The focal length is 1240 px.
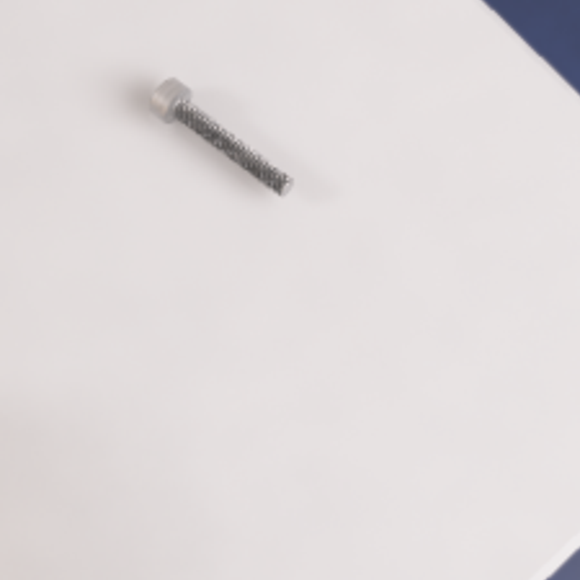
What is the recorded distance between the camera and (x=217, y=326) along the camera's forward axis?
0.724 ft

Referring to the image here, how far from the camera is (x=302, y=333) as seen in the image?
219mm

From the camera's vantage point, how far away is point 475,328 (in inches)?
8.52

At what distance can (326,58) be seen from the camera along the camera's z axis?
0.23 meters

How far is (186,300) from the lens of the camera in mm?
222

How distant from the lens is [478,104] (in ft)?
0.74

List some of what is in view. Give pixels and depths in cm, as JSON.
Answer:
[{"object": "bolt", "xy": [181, 109], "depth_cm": 22.5}]
